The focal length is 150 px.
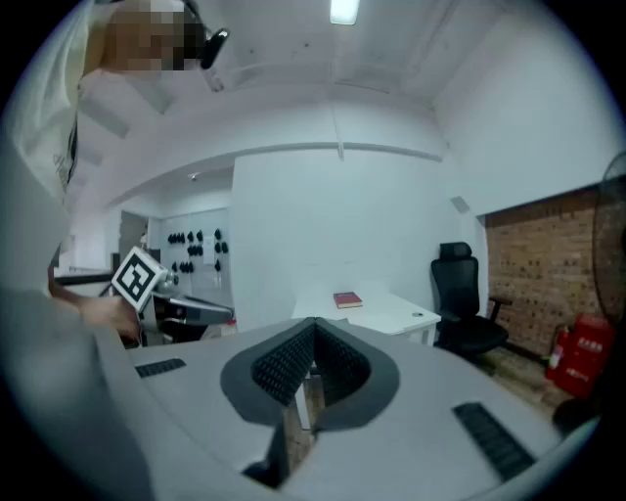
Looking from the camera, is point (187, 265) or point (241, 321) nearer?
point (241, 321)

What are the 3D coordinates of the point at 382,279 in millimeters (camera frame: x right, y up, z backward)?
(574, -261, -1176)

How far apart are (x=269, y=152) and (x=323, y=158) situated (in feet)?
1.673

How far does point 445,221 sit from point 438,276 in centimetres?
58.1

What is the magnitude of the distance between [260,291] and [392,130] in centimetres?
201.9

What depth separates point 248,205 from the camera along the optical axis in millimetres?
1193

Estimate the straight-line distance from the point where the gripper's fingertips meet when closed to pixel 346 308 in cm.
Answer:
90.0

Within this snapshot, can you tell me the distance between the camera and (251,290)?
1164 mm

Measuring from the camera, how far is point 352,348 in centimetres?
7.2

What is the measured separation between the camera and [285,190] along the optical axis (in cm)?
120.0

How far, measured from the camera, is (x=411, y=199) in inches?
47.61

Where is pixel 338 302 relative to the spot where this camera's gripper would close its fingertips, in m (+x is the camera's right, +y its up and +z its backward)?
(0.166, -0.311, -0.845)

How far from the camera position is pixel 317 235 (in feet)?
3.895

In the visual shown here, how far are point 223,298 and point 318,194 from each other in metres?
3.081

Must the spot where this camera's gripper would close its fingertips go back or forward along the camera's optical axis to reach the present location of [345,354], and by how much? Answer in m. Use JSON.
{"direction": "back", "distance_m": 0.031}

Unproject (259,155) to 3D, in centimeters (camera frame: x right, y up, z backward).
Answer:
(-52.3, 88.2, -121.5)

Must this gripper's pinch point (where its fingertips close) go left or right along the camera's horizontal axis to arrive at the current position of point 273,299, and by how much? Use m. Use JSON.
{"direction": "left", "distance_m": 0.337}

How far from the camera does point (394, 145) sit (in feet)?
3.868

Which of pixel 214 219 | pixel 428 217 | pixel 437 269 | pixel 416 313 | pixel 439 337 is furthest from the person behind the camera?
pixel 214 219

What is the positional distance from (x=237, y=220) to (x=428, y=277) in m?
1.819

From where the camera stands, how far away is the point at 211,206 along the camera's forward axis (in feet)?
9.337

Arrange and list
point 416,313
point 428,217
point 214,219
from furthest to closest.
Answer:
point 214,219
point 428,217
point 416,313

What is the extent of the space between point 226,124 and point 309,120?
0.909m

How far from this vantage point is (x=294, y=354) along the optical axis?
0.274 feet

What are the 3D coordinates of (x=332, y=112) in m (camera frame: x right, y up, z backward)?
(0.174, 1.406, -1.199)

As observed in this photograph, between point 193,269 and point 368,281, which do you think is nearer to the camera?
point 368,281
